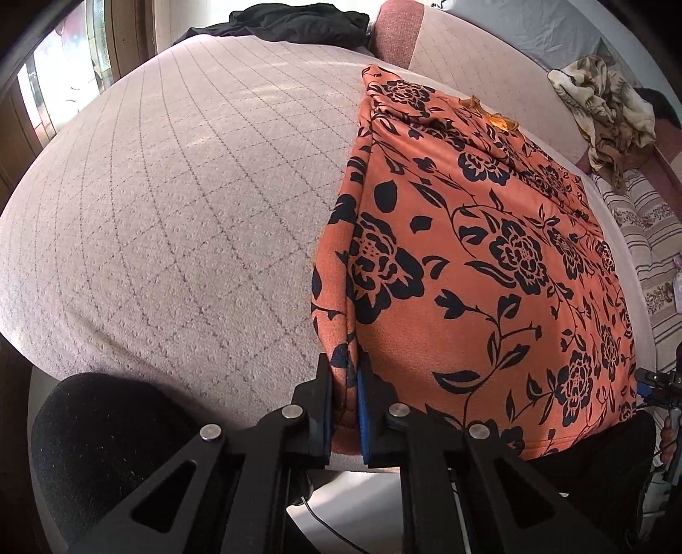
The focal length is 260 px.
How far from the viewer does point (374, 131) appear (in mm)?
214

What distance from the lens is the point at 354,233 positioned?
151 millimetres

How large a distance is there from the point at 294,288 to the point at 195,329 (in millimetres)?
58

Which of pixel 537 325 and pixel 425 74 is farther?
pixel 425 74

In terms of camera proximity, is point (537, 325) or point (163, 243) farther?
point (537, 325)

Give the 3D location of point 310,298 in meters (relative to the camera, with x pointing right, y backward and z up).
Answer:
(-0.016, -0.138, -0.003)

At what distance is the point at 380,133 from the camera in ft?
0.70

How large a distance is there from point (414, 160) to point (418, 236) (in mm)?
99

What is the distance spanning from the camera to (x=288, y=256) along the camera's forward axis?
0.473ft

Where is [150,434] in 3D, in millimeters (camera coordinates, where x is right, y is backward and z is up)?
(-96, -91, -72)

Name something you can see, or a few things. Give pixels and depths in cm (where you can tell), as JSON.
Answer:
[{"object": "black garment", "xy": [298, 21]}, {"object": "pale quilted bed", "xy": [171, 213], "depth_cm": 13.8}]

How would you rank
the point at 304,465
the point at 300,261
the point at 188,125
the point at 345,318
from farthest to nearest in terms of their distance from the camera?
the point at 188,125 → the point at 300,261 → the point at 345,318 → the point at 304,465

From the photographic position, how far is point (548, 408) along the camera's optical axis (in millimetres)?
138

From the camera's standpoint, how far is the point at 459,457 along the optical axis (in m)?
0.06

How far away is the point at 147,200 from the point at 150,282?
6.5 centimetres

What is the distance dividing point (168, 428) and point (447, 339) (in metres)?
0.16

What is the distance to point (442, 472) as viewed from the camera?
51 mm

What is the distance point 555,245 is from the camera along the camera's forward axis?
202 mm
